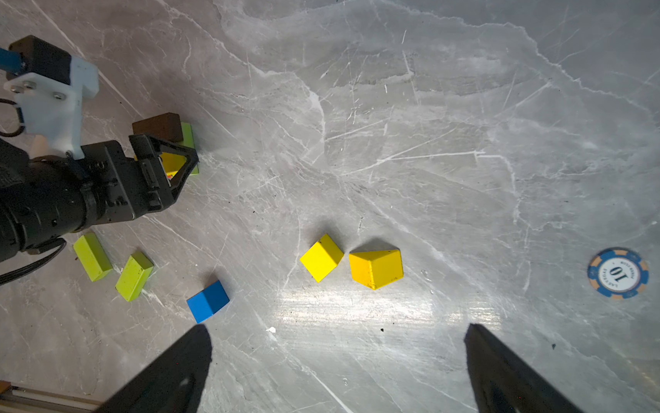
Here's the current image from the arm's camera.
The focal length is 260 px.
From the viewpoint of this photo, the point at (139, 331) is 40.3 centimetres away.
The straight-line distance between the point at (449, 17) and the point at (373, 38) is 7.1 centimetres.
The distance from the camera to the point at (503, 408) is 8.0 centimetres.
